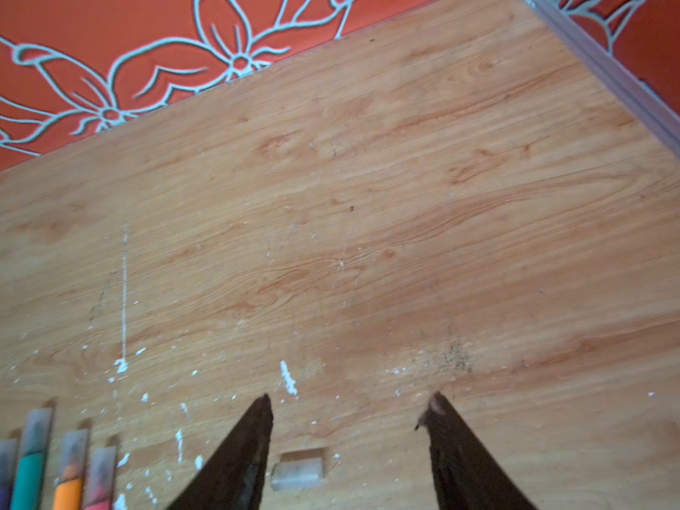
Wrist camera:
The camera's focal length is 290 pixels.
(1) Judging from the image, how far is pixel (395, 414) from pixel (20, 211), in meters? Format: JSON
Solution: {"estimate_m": 0.580}
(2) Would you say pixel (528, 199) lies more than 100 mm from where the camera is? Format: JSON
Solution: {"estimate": true}
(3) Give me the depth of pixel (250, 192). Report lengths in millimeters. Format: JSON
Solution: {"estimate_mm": 338}
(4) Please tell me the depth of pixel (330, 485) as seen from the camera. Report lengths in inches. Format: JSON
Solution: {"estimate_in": 8.2}
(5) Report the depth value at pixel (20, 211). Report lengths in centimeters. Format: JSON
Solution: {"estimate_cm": 43.3}
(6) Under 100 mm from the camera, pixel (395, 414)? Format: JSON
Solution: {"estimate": false}
